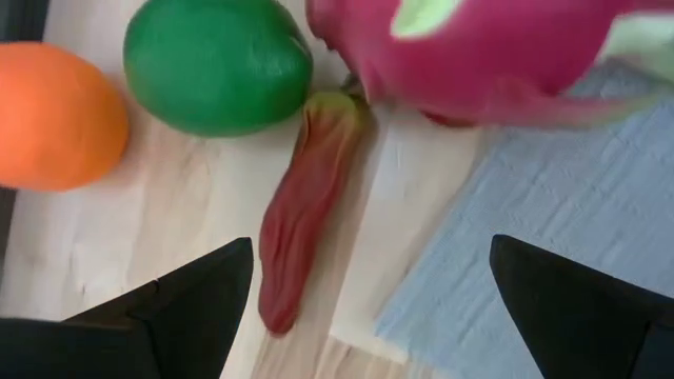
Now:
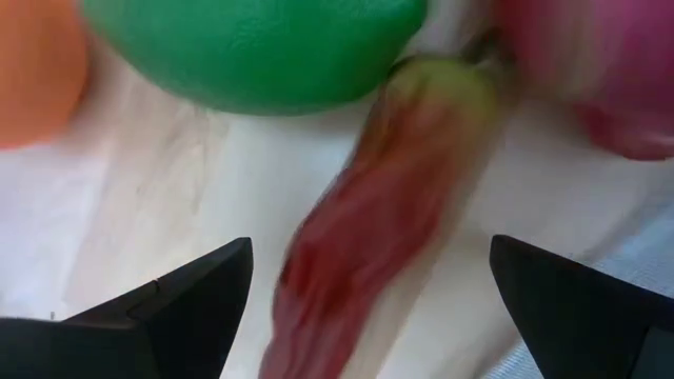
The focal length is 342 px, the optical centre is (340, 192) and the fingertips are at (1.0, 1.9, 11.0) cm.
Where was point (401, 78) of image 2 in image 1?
[308, 104]
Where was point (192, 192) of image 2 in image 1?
[202, 196]
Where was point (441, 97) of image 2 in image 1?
[331, 111]
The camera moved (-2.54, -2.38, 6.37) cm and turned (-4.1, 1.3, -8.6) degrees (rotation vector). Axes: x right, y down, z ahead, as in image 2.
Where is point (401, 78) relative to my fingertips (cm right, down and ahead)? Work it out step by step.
Same point in image 1: (308, 104)
Lens distortion: small
Corrected for the turn = (308, 104) rotated by (4.1, -1.3, 8.6) degrees = (315, 73)
Parallax in x = 315 - 401 = -86 px
Pixels from centre = 315 - 340 = -25 px
Depth = (focal length * move right - pixels from centre * move ahead) / parallax = (342 * (-2.54) - (-25) * 6.37) / (-86) = (-868.68 - (-159.25)) / (-86) = -709.43 / (-86) = 8.2 cm
Right of the camera = (x - centre x) * depth / focal length = (401 - 340) * 8.2 / 342 = 1.5 cm
Down from the camera = (y - centre y) * depth / focal length = (78 - 192) * 8.2 / 342 = -2.7 cm
From the fingertips = (right, down, depth) - fingertips = (1.5, -2.7, 8.2) - (1.0, 1.9, 11.0) = (0.5, -4.6, -2.8) cm
Would the fingertips close on that exact spot? no
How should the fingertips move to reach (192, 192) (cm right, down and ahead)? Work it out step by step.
Same point in image 1: (202, 196)
Lens distortion: small
Corrected for the turn = (202, 196) rotated by (4.1, -1.3, 8.6) degrees = (195, 150)
Parallax in y = 150 - 192 = -42 px
Pixels from centre = 150 - 192 = -42 px
Depth = (focal length * move down - pixels from centre * move ahead) / parallax = (342 * (-2.38) - (-42) * 6.37) / (-42) = (-813.96 - (-267.54)) / (-42) = -546.42 / (-42) = 13.0 cm
Right of the camera = (x - centre x) * depth / focal length = (192 - 340) * 13.0 / 342 = -5.6 cm
Down from the camera = (y - centre y) * depth / focal length = (192 - 192) * 13.0 / 342 = 0.0 cm
From the fingertips = (right, down, depth) - fingertips = (-5.6, 0.0, 13.0) - (1.0, 1.9, 11.0) = (-6.6, -1.9, 2.0) cm
Would the fingertips close on that exact spot? no
